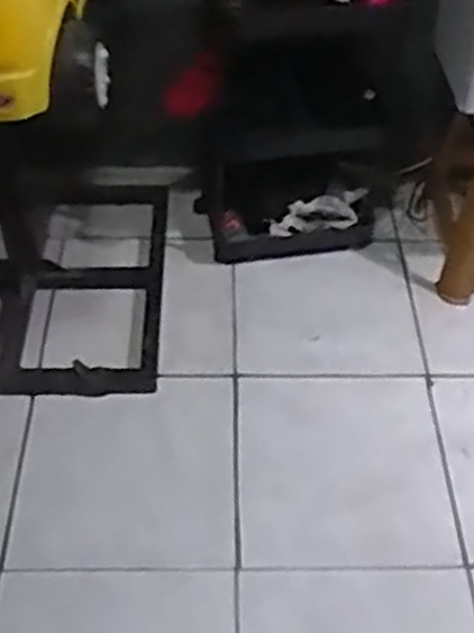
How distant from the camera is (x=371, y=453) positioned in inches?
62.33

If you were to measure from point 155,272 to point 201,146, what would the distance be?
0.327 meters

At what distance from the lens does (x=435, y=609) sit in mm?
1425

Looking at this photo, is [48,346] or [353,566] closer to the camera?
[353,566]

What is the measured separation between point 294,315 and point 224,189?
331mm

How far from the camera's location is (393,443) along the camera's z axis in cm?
159.7

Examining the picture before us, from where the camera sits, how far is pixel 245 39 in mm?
1463

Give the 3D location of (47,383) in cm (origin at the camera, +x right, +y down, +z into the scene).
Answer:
(-37.0, 12.9, 165.4)

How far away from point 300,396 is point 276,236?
39.8 cm

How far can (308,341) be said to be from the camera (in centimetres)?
177.2

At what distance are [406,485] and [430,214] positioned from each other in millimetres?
828

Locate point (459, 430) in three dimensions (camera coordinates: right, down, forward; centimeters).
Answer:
(43.4, 21.8, 163.5)

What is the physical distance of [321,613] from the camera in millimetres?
1422

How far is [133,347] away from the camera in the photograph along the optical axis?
5.683 feet

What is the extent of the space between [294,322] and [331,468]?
1.183 ft

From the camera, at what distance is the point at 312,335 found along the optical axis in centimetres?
177.9

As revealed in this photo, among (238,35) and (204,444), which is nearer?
(238,35)

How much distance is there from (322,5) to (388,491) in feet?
3.006

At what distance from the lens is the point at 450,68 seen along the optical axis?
5.543 ft

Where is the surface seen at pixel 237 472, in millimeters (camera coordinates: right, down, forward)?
(2, 284, 1564)
